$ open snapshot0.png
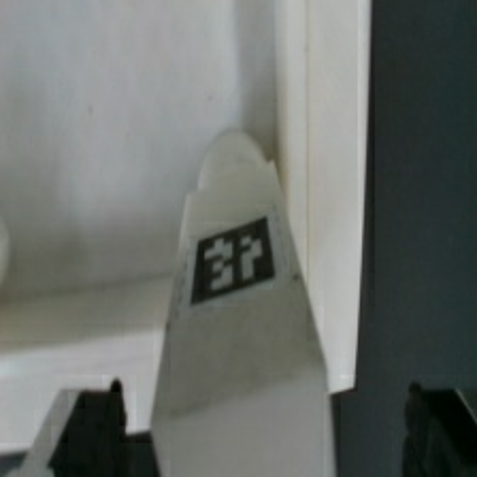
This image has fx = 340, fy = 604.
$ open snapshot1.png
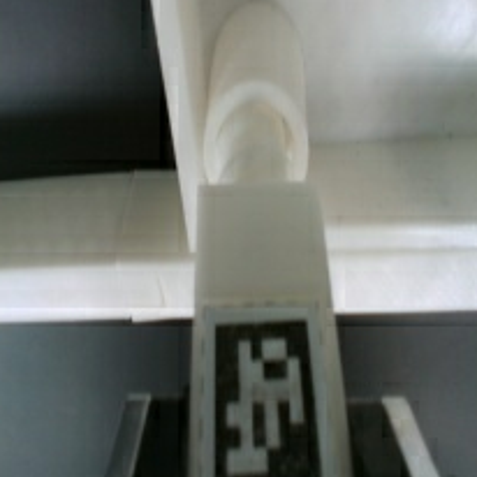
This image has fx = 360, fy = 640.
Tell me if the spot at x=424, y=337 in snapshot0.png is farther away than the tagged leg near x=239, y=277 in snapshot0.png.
Yes.
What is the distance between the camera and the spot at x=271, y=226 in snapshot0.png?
Around 3.6 inches.
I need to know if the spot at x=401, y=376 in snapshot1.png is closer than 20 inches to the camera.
Yes.
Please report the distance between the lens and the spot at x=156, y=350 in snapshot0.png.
Somewhere near 5.3 inches.
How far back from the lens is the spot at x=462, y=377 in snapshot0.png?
The camera is 7.3 inches from the spot at x=462, y=377 in snapshot0.png.
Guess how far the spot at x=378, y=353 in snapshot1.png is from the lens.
Roughly 8.4 inches.
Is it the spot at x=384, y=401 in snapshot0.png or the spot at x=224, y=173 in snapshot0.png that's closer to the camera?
It looks like the spot at x=224, y=173 in snapshot0.png is nearer.
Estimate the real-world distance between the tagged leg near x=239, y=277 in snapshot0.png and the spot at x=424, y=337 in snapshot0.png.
Roughly 5.5 inches in a straight line.
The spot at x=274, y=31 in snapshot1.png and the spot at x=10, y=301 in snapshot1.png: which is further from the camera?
The spot at x=10, y=301 in snapshot1.png is farther.
